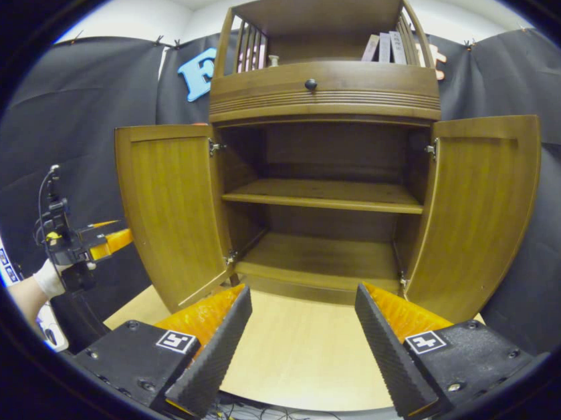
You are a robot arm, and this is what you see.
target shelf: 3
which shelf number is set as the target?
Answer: Shelf 3
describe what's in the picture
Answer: A wrist or gripper camera view of an open, empty wooden cabinet with a few books on its top shelf, two gripper fingers in front and another gripper held by a gloved hand at the left.
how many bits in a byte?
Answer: 8 bits
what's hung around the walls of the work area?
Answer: Dark fabric curtains
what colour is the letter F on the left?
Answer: The letter F is light blue.
Note to self: check how much farther pixel (366, 274) is from the camera than the shoe cabinet at (325, 93).
Answer: 22.8 cm
